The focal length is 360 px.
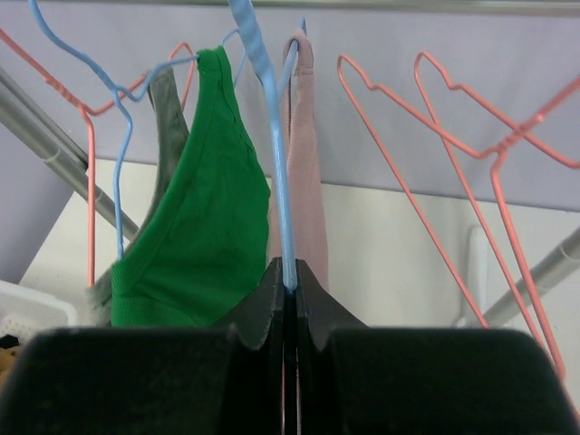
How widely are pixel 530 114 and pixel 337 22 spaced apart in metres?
0.29

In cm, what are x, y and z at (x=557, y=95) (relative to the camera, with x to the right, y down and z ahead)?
(33.0, -15.7, 43.7)

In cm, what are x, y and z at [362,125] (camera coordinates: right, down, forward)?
(10.7, -15.0, 55.5)

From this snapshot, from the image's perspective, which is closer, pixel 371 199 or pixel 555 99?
pixel 555 99

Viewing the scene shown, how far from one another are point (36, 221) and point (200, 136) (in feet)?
2.04

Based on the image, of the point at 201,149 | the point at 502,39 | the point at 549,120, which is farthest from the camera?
the point at 549,120

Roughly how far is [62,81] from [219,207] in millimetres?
452

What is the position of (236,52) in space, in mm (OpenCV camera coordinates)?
(-78, -232, 483)

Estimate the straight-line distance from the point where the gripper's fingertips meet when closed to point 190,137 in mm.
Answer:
220

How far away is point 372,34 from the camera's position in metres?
0.42

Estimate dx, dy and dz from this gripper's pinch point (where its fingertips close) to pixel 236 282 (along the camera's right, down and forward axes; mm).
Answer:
(-69, 55, 286)

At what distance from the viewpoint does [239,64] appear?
0.50m

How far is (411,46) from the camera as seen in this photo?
0.42 meters

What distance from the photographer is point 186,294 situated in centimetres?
32.3

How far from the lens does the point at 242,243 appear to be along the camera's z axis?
0.46 metres

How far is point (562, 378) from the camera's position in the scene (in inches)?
18.69

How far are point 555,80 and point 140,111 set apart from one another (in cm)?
63.5

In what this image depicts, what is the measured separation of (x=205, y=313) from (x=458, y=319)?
397 millimetres

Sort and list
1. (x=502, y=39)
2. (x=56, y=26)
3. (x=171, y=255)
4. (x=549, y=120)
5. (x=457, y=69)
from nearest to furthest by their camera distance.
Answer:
(x=171, y=255), (x=502, y=39), (x=457, y=69), (x=549, y=120), (x=56, y=26)

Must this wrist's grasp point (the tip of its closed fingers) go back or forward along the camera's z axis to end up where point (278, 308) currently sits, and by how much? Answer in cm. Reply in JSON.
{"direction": "back", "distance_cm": 5.6}

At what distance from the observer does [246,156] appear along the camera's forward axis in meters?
0.44

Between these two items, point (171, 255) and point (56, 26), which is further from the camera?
point (56, 26)

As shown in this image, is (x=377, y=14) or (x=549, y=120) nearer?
(x=377, y=14)

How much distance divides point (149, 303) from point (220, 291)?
121 millimetres

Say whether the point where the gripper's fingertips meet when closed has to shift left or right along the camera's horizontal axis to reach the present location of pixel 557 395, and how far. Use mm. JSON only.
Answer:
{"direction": "right", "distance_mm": 25}

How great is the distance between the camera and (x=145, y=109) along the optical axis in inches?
24.91

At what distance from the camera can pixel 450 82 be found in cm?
45.3
